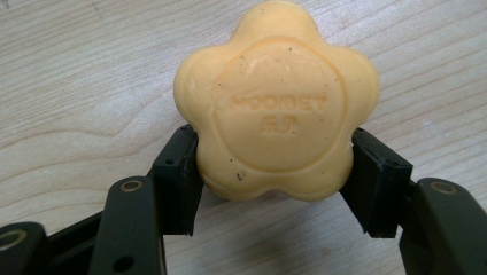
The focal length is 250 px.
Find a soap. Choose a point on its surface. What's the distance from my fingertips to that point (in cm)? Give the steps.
Where the fingertips would meet: at (265, 142), depth: about 11.2 cm
Soap: at (276, 89), depth: about 6.3 cm
Ahead = object depth - fingertip depth = 6.3 - 11.2 = -4.9 cm
Right of the fingertips: about -0.2 cm
Down from the fingertips: about -1.4 cm
Straight-line distance = sqrt(ahead^2 + right^2 + down^2) = sqrt((-4.9)^2 + (-0.2)^2 + (-1.4)^2) = 5.1 cm
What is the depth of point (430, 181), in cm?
6.7
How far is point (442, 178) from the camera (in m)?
0.106
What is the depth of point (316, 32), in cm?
6.9
